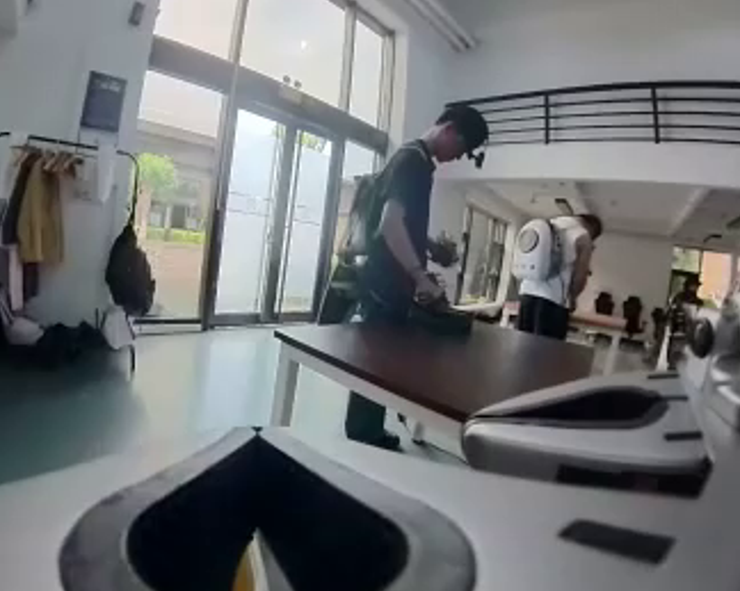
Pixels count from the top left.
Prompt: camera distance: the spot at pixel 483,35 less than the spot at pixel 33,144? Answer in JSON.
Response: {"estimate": false}

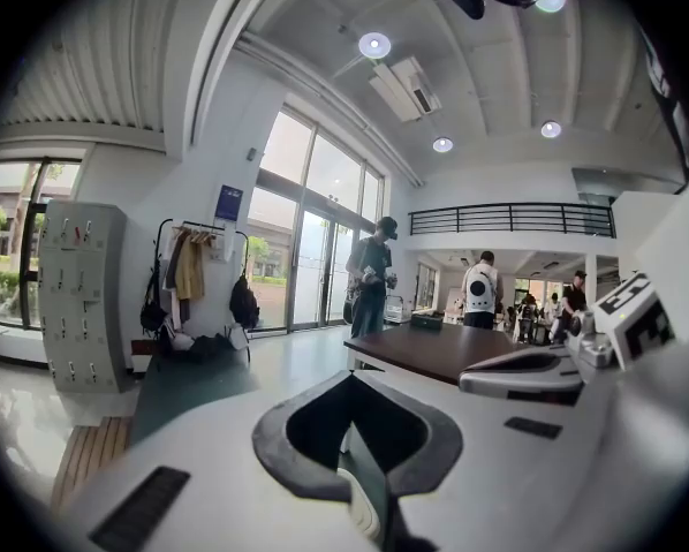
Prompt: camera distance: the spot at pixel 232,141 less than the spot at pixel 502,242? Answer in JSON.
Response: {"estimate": true}

